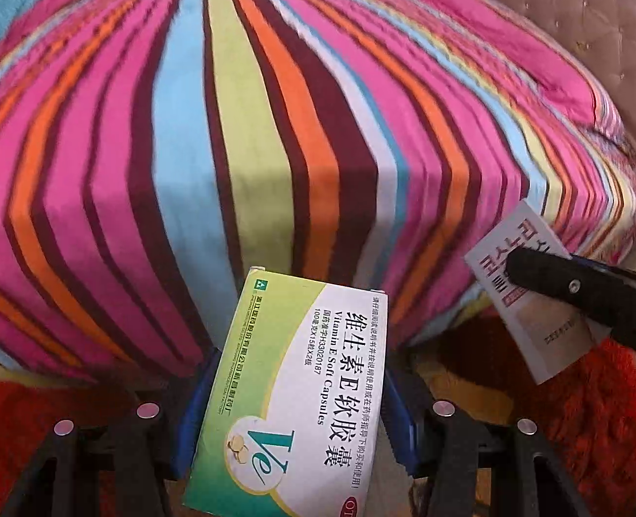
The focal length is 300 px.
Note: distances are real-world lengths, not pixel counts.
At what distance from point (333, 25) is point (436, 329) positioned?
40.9 centimetres

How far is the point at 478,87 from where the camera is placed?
0.248 metres

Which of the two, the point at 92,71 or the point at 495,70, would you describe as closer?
the point at 92,71

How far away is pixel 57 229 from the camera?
115 millimetres

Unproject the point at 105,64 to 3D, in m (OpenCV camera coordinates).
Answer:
(-0.163, -0.160, 0.157)

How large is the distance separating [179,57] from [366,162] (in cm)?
15.6

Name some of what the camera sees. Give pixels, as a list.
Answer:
- beige padded headboard [614,60]

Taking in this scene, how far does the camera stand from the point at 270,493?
65 millimetres

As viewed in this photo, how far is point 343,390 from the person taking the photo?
3.39 inches

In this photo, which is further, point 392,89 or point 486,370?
point 486,370

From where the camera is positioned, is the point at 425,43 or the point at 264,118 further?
the point at 425,43

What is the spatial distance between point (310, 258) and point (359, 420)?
11.7cm

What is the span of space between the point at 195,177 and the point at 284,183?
0.144 feet

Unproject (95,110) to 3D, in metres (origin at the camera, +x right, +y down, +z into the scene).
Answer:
(-0.136, -0.097, 0.133)

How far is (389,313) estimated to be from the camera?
0.937ft

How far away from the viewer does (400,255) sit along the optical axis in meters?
0.207

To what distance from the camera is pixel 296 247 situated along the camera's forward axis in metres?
0.175

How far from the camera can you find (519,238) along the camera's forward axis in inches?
4.83
